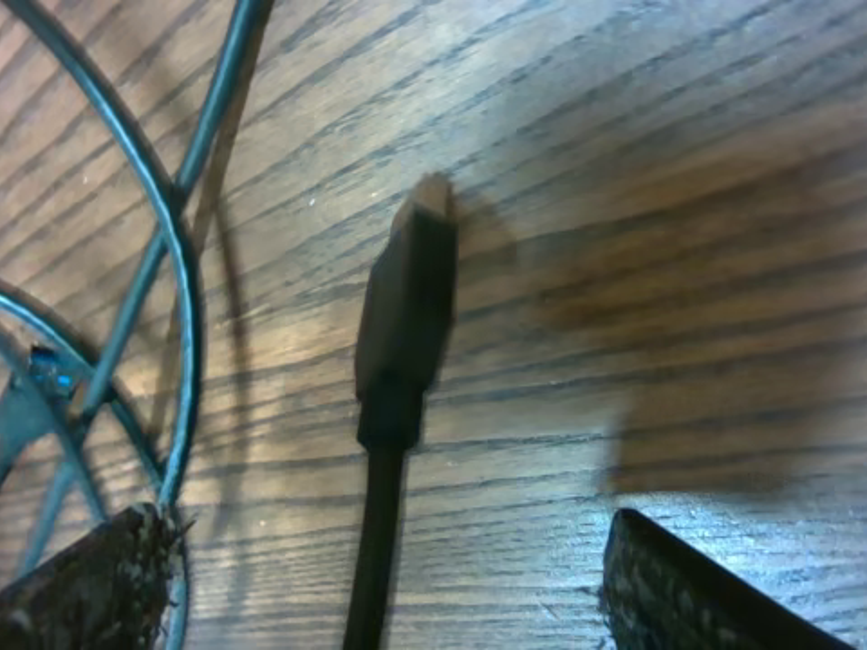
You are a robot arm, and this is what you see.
Judging by eye, the small plug at (407, 316) is 83 millimeters from the camera.
Seen from the wrist camera, the small plug at (407, 316) sits off the gripper axis vertically, at 37 millimeters up.
